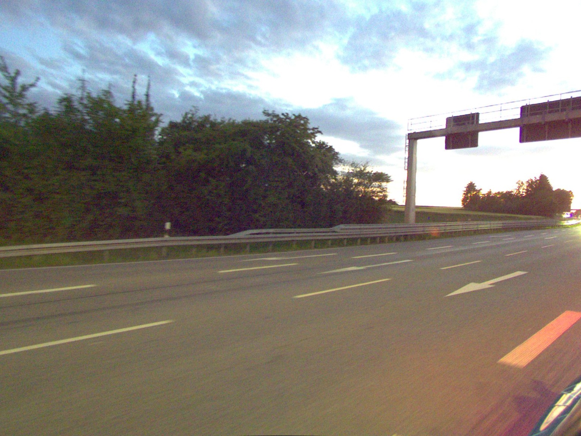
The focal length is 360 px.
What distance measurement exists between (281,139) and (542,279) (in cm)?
1472

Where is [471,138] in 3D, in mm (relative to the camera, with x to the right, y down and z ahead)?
(12327, -5161, 24713)

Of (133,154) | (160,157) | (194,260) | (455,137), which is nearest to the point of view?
(194,260)

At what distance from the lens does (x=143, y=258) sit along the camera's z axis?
12.9 m

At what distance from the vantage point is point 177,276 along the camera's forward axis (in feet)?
28.9

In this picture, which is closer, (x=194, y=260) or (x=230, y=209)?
(x=194, y=260)

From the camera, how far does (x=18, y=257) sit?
41.5 ft

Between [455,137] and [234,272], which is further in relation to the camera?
[455,137]

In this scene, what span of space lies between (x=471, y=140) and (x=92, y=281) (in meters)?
24.6

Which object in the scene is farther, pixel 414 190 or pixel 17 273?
pixel 414 190

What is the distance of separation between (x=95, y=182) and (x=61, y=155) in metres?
1.68

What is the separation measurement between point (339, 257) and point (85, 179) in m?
11.1

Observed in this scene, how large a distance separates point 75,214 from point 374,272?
12.7 metres

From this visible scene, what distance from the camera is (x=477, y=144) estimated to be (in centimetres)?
2462

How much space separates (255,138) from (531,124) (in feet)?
55.4

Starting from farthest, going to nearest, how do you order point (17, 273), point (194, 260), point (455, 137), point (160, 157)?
1. point (455, 137)
2. point (160, 157)
3. point (194, 260)
4. point (17, 273)

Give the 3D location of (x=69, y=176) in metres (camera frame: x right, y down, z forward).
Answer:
(-9.44, -1.72, 15.21)

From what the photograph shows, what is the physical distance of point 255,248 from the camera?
18.3m

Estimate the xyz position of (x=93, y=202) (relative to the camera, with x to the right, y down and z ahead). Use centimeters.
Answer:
(-857, -67, 1546)

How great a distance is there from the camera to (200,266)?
10.8 meters

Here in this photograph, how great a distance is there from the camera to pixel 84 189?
1527 centimetres

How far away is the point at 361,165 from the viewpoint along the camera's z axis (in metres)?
27.1

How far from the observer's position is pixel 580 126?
20720mm
